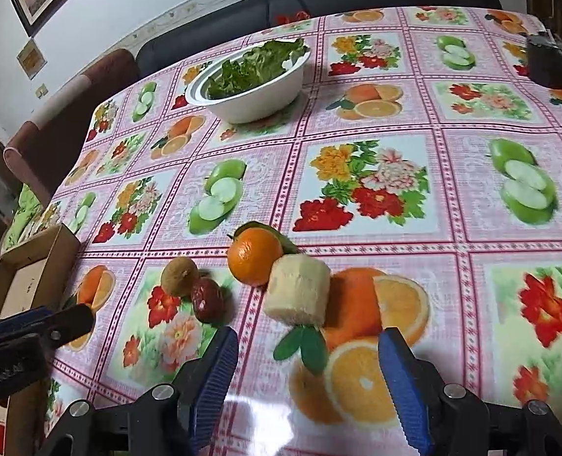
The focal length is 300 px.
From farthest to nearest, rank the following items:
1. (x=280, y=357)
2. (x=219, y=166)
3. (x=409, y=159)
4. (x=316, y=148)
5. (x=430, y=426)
(x=219, y=166)
(x=316, y=148)
(x=409, y=159)
(x=280, y=357)
(x=430, y=426)

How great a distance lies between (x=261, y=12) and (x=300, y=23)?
99.8 centimetres

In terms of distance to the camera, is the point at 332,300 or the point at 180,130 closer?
the point at 332,300

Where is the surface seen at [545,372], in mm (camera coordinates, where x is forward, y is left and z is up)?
(91, -126, -67)

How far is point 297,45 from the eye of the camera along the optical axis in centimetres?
28.4

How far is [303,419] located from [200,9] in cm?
184.6

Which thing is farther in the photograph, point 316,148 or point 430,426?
point 316,148

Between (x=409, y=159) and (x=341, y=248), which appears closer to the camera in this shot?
(x=341, y=248)

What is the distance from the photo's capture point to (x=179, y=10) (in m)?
1.33

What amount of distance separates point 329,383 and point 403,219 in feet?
0.36

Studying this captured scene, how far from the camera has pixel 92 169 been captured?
1.433 feet

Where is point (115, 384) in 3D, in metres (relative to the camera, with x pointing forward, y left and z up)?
(0.172, 0.121, -0.107)

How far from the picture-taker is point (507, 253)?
0.14 metres

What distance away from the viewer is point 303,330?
15.7cm

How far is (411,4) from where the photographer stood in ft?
3.18

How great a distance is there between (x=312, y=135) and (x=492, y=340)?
22.1 centimetres

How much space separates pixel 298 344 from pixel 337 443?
0.189ft

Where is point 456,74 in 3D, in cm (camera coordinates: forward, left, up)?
(27.9, -19.9, 18.6)

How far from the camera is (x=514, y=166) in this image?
0.17 m

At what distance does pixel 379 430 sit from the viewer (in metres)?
0.11

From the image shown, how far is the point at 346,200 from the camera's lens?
208 millimetres

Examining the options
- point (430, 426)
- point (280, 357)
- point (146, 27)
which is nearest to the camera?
point (430, 426)

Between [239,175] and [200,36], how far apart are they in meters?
1.39
